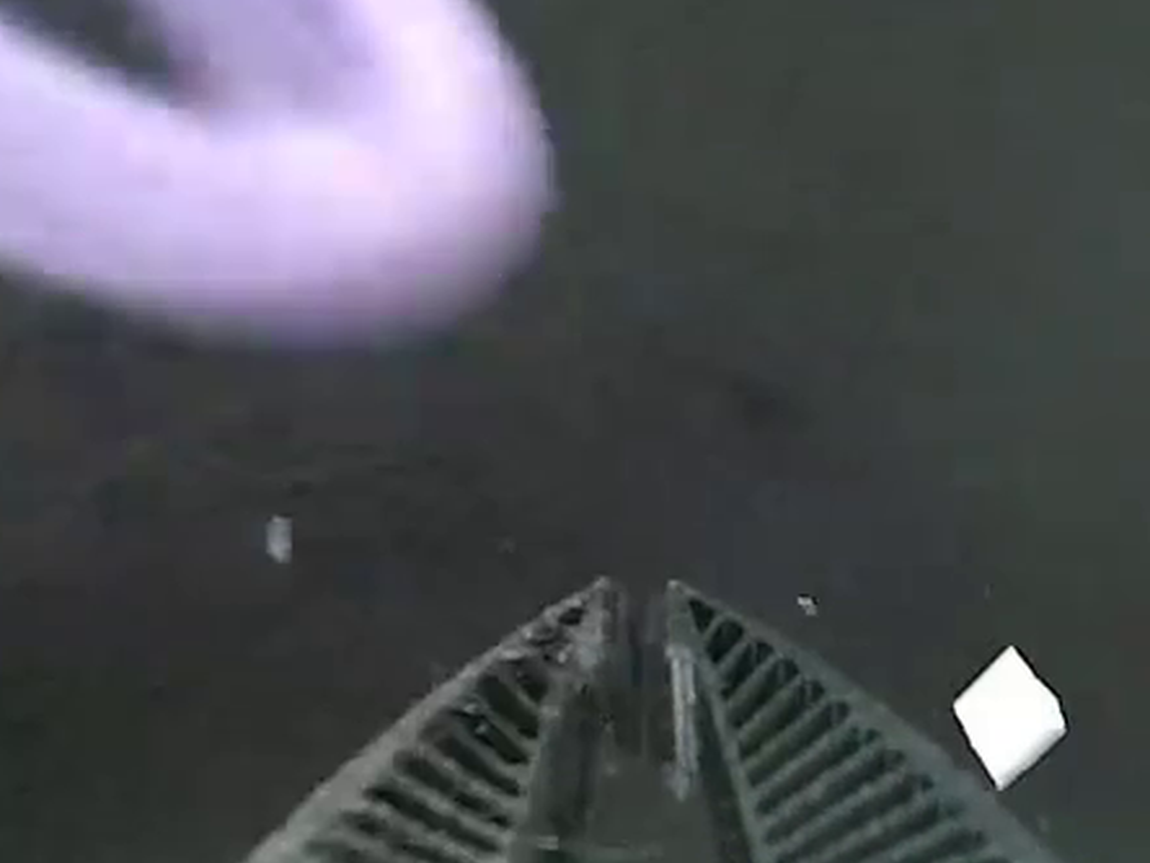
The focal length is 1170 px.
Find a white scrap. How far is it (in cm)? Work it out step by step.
Pixel: (1006, 717)
Edge pixels: (972, 679), (1040, 758)
Size in pixels = √((1040 − 972)² + (758 − 679)²) = 104 px
Actual size ≈ 2.5 cm
Depth = focal length × actual size / size in pixels = 1170 × 2.5 / 104 = 28.1 cm
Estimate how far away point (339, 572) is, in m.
0.25
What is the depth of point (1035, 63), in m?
0.31
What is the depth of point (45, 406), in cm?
23.8
